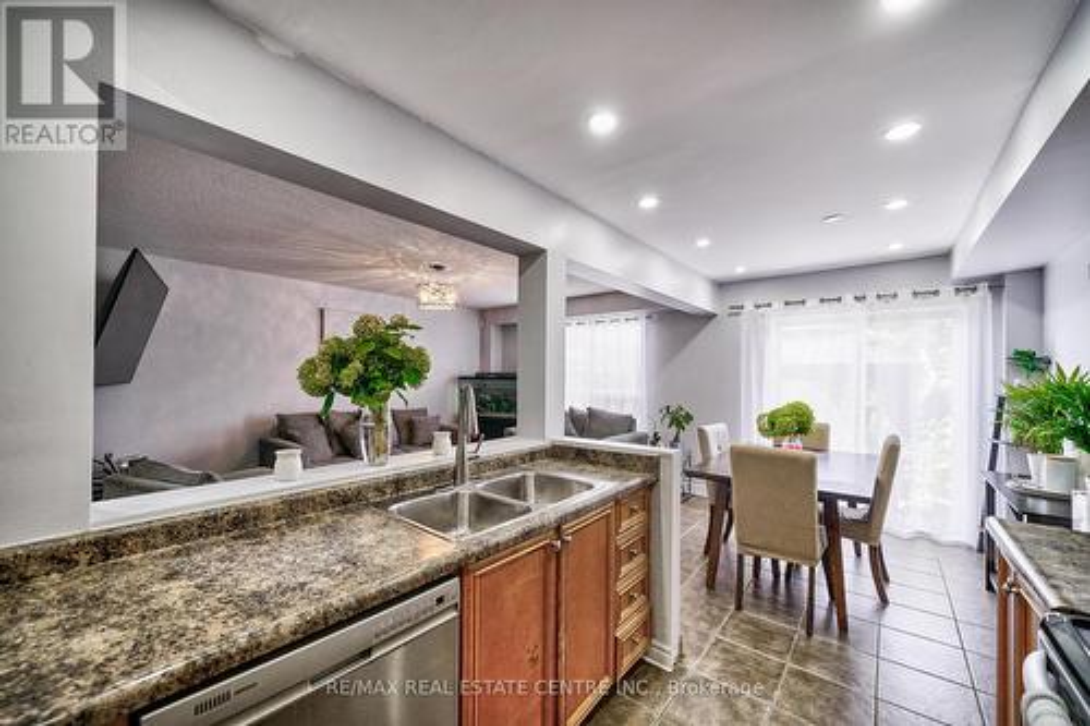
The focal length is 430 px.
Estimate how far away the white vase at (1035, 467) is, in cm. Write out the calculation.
Edges: (1037, 453), (1034, 484)
True size ≈ 15.6 cm
Size in pixels = √((1037 − 1034)² + (484 − 453)²) = 31 px
Depth = focal length × true size / size in pixels = 430 × 15.6 / 31 = 216.4 cm
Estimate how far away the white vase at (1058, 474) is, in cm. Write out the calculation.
Edges: (1060, 455), (1060, 493)
True size ≈ 16.5 cm
Size in pixels = 493 − 455 = 38 px
Depth = focal length × true size / size in pixels = 430 × 16.5 / 38 = 186.7 cm
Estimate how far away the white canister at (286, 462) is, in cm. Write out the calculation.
Edges: (288, 448), (288, 480)
True size ≈ 10.8 cm
Size in pixels = 480 − 448 = 32 px
Depth = focal length × true size / size in pixels = 430 × 10.8 / 32 = 145.1 cm
